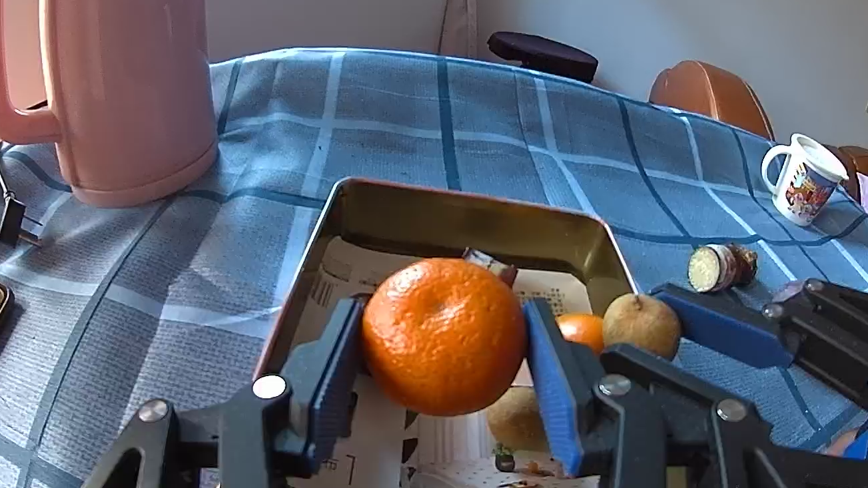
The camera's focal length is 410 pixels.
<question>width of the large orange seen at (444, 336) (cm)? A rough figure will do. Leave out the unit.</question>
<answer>4</answer>
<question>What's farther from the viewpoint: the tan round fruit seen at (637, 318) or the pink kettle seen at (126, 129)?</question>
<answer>pink kettle</answer>
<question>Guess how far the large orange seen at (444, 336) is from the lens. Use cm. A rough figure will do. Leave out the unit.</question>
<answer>10</answer>
